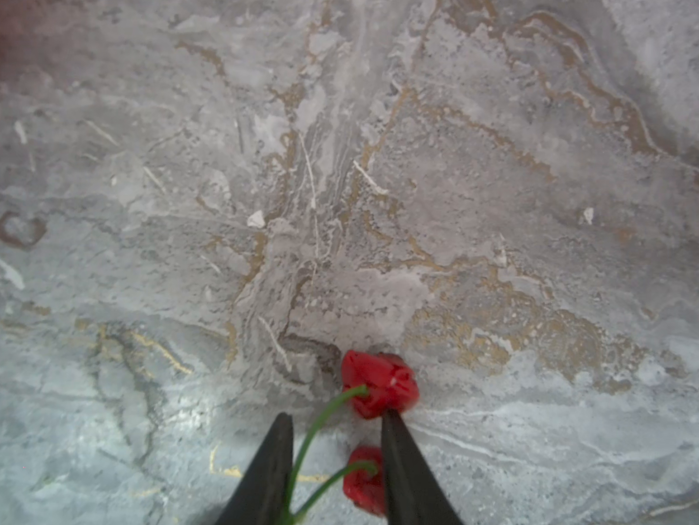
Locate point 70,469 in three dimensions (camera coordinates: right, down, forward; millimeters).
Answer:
(-97, 68, 102)

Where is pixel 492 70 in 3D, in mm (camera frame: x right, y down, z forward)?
(57, -72, 123)

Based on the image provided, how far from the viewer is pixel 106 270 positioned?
99 millimetres

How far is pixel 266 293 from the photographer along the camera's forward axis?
0.365 feet

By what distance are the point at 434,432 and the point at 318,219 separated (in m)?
0.10

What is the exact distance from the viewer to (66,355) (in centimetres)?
9.9

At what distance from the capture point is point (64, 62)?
0.09 m

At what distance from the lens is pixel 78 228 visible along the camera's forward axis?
96 mm

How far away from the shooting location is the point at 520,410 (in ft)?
0.46

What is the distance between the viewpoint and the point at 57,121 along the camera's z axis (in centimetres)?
9.2

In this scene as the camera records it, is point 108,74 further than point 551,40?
No

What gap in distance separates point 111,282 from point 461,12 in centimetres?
15.9

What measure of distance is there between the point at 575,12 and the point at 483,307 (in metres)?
0.12

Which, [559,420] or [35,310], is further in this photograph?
[559,420]

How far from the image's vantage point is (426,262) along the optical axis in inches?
4.88

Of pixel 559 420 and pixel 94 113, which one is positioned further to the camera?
pixel 559 420

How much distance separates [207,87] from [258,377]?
9.9 cm

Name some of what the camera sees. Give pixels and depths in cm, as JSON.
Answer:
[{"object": "red berries", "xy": [380, 384], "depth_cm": 10.3}, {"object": "green stems", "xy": [312, 436], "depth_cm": 11.9}]
